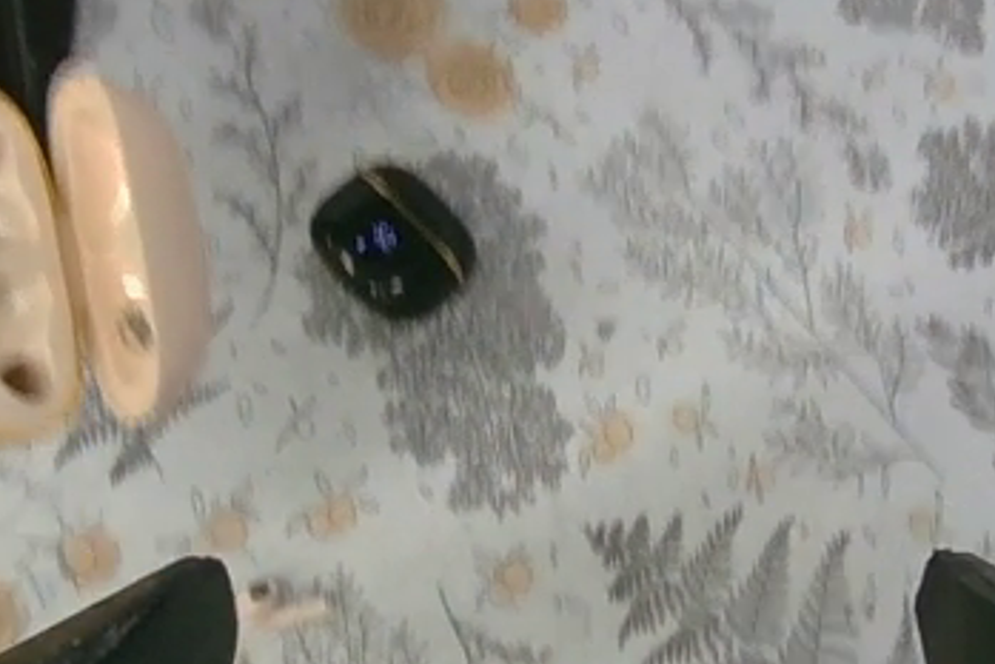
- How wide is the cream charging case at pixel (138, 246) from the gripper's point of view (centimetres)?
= 2.0
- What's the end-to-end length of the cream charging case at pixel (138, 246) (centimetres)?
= 4.8
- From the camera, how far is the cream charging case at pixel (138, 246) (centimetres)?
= 18.0
